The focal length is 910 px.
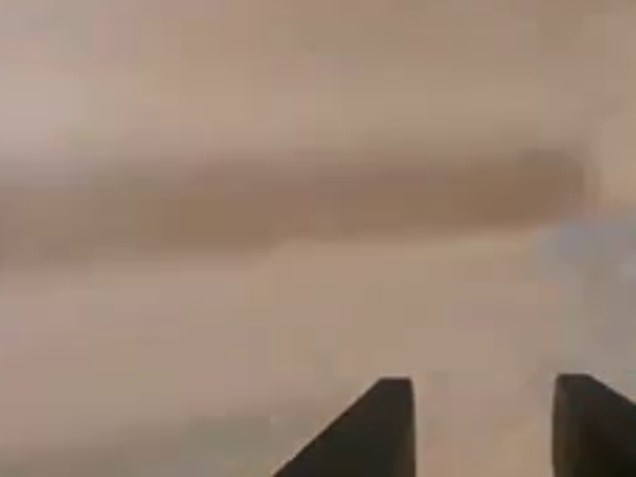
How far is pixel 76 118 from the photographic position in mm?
259

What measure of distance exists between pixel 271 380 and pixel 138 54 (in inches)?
4.05

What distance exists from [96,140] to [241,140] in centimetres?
4.2

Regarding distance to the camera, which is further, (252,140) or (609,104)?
(609,104)

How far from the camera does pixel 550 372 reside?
313 mm

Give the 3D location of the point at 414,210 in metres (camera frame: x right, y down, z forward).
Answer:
(0.032, -0.009, 0.298)

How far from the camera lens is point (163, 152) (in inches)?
10.53

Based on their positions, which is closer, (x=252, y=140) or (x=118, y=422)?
(x=118, y=422)

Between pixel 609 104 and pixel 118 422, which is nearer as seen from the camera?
pixel 118 422

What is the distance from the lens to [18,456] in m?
0.244

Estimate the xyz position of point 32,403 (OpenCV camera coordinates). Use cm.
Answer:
(-7.5, 4.4, 24.7)

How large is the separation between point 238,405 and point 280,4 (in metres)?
0.124

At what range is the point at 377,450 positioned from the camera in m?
0.082

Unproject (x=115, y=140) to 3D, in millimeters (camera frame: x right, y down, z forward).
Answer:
(-56, -27, 263)

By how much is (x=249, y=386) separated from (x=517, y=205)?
11.5 cm

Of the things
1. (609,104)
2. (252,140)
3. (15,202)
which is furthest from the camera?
(609,104)

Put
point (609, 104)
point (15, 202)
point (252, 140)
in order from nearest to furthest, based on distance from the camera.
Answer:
point (15, 202) < point (252, 140) < point (609, 104)

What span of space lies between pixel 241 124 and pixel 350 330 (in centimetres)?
7.2

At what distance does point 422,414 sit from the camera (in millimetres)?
292

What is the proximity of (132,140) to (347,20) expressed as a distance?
3.21 inches

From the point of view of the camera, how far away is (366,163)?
293mm

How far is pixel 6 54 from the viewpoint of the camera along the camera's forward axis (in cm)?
25.4

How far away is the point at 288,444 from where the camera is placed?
273 mm
